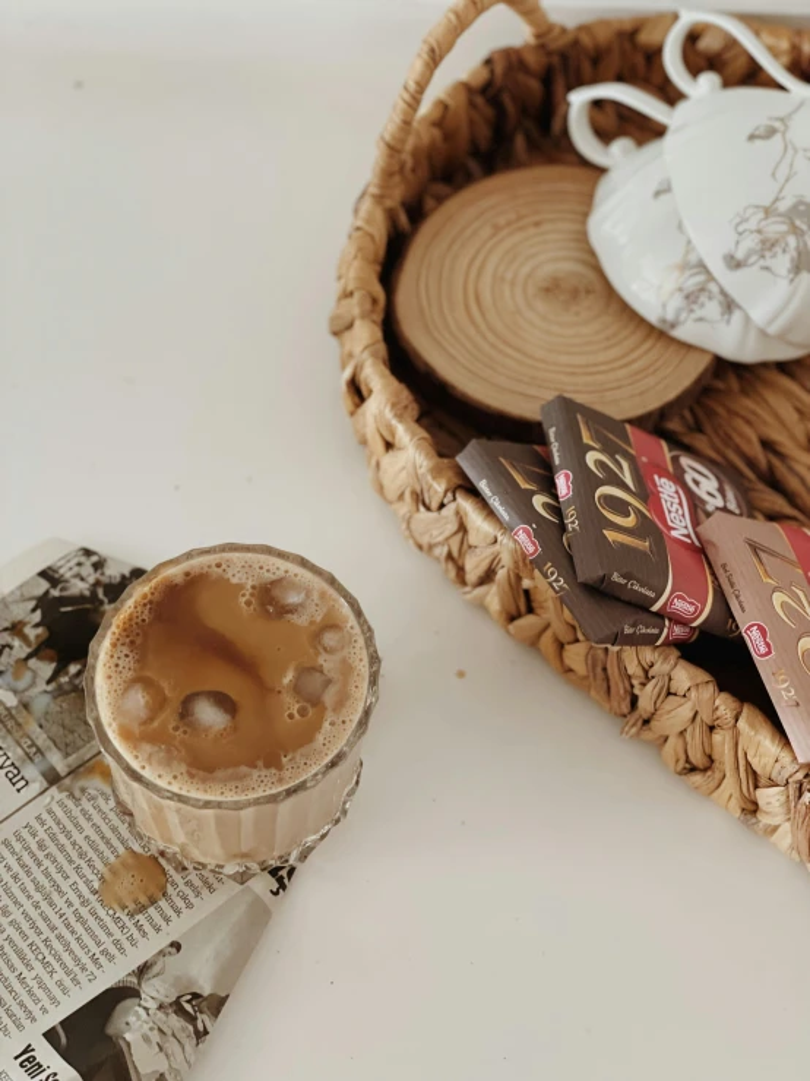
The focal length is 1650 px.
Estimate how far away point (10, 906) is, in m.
0.51
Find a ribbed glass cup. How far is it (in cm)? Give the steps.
Pixel: (249, 816)
Opposite edges: (234, 875), (240, 544)
Span in the image = √((240 − 234)² + (875 − 544)²) = 331 px
True span ≈ 9.9 cm
Distance from the camera = focal length × true span / span in the image = 1650 × 9.9 / 331 = 49.4 cm
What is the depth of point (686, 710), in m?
0.52
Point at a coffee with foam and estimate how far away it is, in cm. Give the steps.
Pixel: (233, 676)
Opposite edges: (98, 711), (364, 644)
Span in the image = √((364 − 98)² + (711 − 644)²) = 274 px
True span ≈ 8.2 cm
Distance from the camera = focal length × true span / span in the image = 1650 × 8.2 / 274 = 49.4 cm
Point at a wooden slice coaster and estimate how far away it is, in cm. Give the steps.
Pixel: (531, 306)
Opposite edges: (420, 227), (668, 402)
Span in the image = √((668 − 420)² + (402 − 227)²) = 304 px
True span ≈ 11.5 cm
Distance from the camera = focal length × true span / span in the image = 1650 × 11.5 / 304 = 62.4 cm
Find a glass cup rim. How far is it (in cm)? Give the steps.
Pixel: (249, 799)
Opposite edges: (88, 714), (375, 644)
Span in the image = √((375 − 88)² + (714 − 644)²) = 295 px
True span ≈ 8.7 cm
Distance from the camera = focal length × true span / span in the image = 1650 × 8.7 / 295 = 48.7 cm
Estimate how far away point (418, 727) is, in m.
0.55
